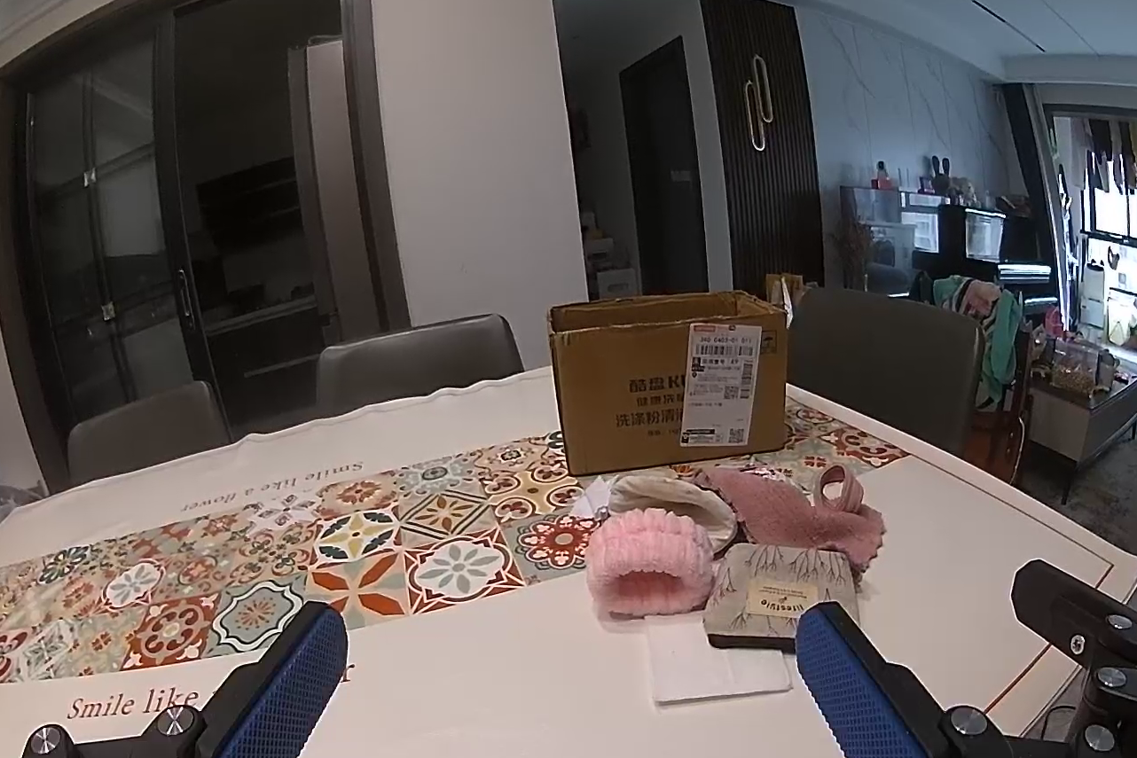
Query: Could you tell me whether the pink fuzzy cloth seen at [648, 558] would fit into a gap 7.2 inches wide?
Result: yes
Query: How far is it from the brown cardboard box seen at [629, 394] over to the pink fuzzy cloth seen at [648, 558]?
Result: 8.7 inches
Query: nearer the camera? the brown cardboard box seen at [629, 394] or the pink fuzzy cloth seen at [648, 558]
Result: the pink fuzzy cloth
